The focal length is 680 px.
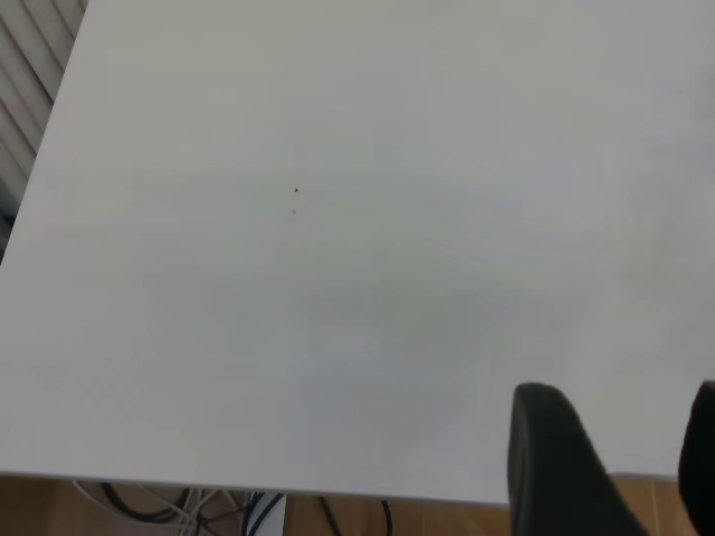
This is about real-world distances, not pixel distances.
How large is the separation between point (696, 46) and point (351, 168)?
1.114 ft

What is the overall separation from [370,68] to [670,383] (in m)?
0.36

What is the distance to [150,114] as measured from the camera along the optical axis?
602 millimetres

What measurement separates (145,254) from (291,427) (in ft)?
0.60

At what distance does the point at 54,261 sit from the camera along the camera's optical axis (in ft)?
1.77

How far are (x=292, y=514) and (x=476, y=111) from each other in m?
0.79

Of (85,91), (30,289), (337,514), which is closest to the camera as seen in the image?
(30,289)

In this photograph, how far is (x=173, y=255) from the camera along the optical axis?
0.54 metres

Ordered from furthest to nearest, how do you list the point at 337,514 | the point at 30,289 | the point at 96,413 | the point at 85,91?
the point at 337,514
the point at 85,91
the point at 30,289
the point at 96,413

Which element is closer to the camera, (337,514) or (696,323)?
(696,323)

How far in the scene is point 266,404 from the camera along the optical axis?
48.6 cm

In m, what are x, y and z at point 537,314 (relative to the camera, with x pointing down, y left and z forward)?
(0.029, -0.129, 0.514)

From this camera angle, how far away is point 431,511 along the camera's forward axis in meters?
1.11

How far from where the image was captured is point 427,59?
0.63 metres

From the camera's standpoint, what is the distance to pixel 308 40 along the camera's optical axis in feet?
2.09

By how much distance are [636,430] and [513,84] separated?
1.031 ft

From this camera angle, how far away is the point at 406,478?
1.518 feet

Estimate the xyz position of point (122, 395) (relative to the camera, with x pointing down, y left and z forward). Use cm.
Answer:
(8.5, 17.3, 49.0)

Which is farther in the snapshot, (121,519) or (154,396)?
(121,519)

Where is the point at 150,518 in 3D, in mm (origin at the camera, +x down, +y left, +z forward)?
(413, 365, 1173)

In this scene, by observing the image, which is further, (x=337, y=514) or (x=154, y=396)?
(x=337, y=514)

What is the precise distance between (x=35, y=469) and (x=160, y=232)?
0.637 feet

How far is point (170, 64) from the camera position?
62.7cm
